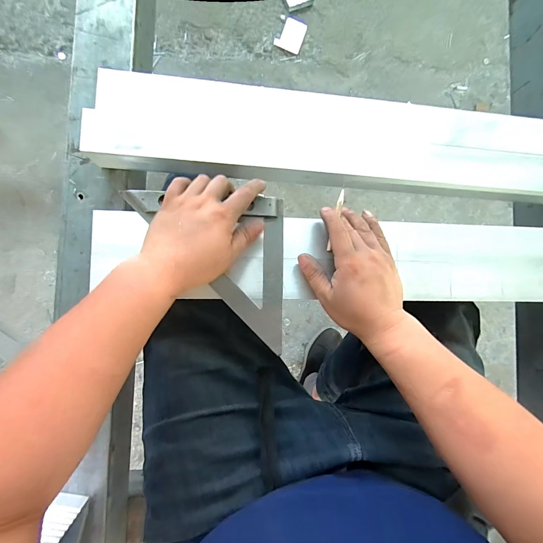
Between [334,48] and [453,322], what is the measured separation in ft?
2.845

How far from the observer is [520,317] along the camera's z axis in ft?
1.705

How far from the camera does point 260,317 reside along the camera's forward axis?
1.164 feet

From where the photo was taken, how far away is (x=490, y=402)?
27.2 centimetres

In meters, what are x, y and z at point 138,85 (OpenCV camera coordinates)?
(-0.159, -0.222, 0.355)

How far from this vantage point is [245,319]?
1.158 feet

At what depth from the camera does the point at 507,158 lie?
0.417 meters

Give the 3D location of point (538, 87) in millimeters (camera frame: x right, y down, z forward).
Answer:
(444, -306, 493)

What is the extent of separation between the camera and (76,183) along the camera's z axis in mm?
390

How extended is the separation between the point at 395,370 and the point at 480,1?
1298 mm

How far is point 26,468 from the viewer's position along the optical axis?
197 mm

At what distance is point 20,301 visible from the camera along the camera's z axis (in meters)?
0.782

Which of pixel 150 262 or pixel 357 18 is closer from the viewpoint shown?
pixel 150 262

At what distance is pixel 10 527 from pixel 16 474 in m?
0.037

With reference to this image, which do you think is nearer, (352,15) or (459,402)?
(459,402)

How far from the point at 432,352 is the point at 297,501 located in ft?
0.637

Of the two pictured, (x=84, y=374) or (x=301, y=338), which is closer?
(x=84, y=374)

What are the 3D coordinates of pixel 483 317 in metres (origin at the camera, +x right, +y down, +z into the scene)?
(0.661, 0.145, 0.924)

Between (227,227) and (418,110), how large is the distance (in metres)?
0.313

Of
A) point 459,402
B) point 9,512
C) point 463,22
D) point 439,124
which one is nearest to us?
point 9,512

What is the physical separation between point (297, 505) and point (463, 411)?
17.6cm

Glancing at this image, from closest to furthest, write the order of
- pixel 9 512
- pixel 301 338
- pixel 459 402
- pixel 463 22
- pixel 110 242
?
pixel 9 512, pixel 459 402, pixel 110 242, pixel 301 338, pixel 463 22

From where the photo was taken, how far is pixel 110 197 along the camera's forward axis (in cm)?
38.9
